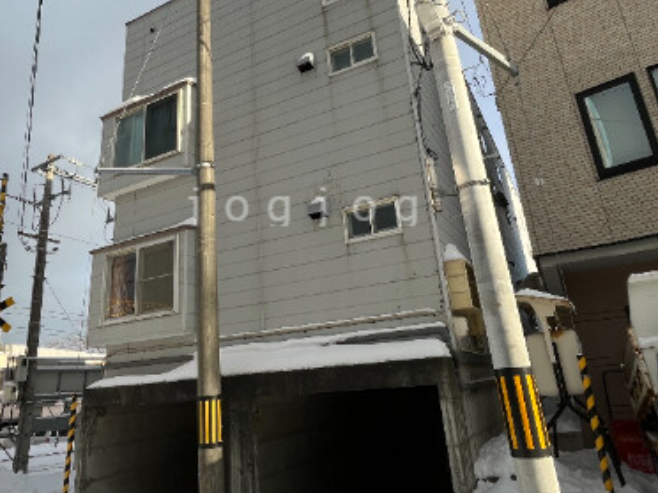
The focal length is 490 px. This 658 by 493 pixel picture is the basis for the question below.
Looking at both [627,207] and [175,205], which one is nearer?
[627,207]

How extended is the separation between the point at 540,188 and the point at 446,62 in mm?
6344

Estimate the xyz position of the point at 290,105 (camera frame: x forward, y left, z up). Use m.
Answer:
(11.74, 0.97, 3.54)

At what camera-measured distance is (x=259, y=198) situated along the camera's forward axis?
1163 centimetres

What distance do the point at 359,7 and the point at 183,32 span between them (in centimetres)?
602

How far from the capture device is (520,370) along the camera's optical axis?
5.10 meters

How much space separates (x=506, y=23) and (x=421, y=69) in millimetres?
2990

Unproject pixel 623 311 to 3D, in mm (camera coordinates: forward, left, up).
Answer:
(10972, -6272, -1330)

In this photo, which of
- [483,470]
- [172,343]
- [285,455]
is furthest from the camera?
[172,343]

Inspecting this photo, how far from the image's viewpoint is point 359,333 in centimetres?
975

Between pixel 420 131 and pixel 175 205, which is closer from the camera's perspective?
pixel 420 131

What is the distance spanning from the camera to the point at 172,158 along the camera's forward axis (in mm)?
12388

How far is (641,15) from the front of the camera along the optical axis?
417 inches

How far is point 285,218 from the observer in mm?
11194

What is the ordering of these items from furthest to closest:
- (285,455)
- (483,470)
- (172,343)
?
(172,343)
(285,455)
(483,470)

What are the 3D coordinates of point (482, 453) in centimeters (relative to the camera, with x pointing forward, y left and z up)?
(885, -258, -348)

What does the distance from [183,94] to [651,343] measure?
11312 millimetres

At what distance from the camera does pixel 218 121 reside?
12642 mm

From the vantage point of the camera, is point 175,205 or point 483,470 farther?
point 175,205

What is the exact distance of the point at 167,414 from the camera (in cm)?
1253

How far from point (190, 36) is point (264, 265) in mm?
7844

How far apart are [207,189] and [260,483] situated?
526 centimetres

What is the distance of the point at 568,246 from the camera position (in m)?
10.6
